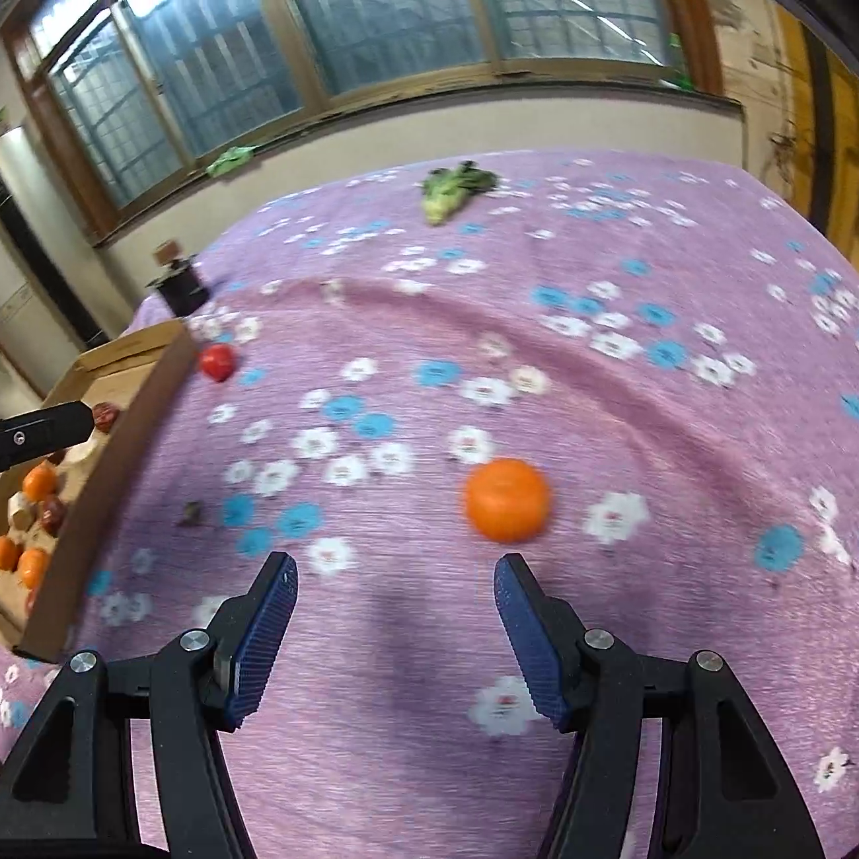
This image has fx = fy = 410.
In the real world, how wide is the orange fruit located at x=505, y=493? Tell me briefly.
Answer:
Somewhere near 0.03 m.
What's the distance to the orange fruit located at x=505, y=493 from the camera position? Tell me briefly.
Answer:
0.14 m.
how far away is the red tomato located at x=219, y=359 from the camera in this shot
Tell me briefly.
Answer:
0.28 m from the camera.
